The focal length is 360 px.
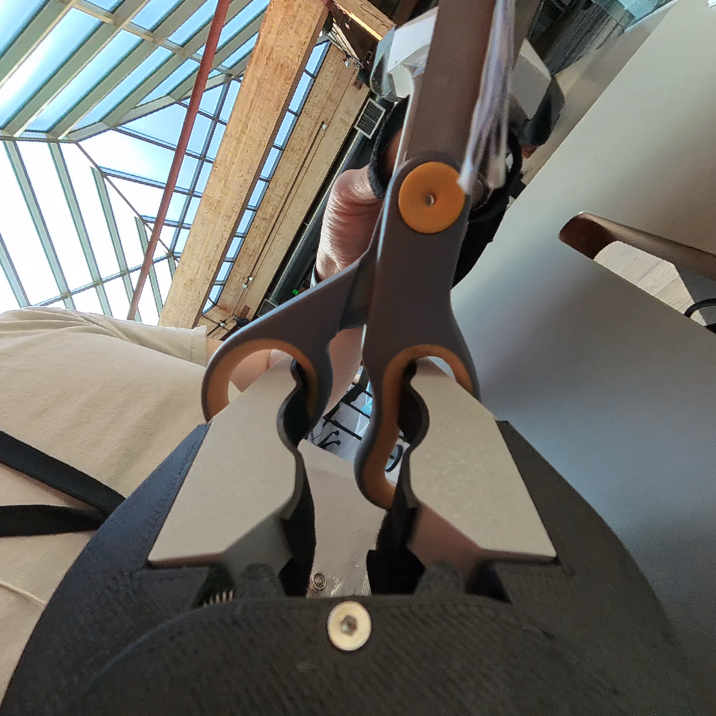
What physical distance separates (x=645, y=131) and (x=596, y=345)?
16.3 centimetres

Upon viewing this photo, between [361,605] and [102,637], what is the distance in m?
0.04

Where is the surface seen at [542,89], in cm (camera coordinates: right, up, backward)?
(6.8, 10.0, -14.1)

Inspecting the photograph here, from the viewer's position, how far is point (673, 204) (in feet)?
0.54

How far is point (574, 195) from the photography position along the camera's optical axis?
262mm

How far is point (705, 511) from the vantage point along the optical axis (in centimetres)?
8.9

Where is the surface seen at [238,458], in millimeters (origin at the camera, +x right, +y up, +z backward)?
(-27, -23, -81)

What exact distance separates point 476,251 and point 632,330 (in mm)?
92

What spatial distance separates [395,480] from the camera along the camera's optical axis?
24.0 centimetres

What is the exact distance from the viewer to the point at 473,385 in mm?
117

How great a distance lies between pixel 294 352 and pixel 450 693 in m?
0.09

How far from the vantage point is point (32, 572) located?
0.603 ft

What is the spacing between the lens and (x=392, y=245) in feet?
0.34

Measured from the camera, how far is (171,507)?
0.229ft

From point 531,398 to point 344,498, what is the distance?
158mm

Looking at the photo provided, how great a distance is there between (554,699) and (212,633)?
4.4 centimetres

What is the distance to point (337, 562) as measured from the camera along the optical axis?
0.765 ft

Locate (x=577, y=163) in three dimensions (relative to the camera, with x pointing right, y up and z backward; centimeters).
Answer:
(17.0, 15.0, -29.1)
